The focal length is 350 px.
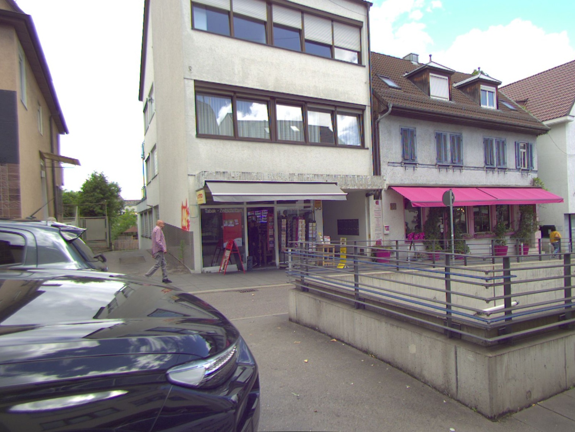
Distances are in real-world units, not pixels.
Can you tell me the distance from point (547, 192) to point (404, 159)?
1055 centimetres

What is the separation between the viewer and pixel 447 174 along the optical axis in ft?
57.6

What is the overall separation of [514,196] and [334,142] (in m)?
10.4

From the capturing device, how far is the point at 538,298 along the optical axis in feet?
27.3

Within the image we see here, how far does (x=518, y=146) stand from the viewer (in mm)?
20789

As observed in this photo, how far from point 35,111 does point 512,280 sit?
16.7m

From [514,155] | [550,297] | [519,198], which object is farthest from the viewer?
[514,155]

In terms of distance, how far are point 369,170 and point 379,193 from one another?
1.16 meters

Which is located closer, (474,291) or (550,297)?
(474,291)

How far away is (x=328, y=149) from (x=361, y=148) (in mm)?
1688

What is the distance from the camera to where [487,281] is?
24.4 feet

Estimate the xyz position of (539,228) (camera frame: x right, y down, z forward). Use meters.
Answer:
(17.33, 0.79, 23.78)

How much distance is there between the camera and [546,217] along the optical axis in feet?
76.8

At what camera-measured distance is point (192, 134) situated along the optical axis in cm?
1177

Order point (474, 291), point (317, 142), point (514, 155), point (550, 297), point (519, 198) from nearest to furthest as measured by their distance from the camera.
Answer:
1. point (474, 291)
2. point (550, 297)
3. point (317, 142)
4. point (519, 198)
5. point (514, 155)

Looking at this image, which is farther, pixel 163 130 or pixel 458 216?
pixel 458 216

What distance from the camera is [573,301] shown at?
916cm

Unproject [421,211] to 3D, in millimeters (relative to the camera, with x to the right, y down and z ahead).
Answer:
(6431, -192, 16783)

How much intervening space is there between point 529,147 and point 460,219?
7.24m

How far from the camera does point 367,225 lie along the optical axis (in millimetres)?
15256

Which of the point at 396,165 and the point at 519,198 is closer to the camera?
the point at 396,165

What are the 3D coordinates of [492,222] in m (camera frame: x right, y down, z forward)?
(11.21, 0.33, 18.95)

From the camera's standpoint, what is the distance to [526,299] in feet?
26.6
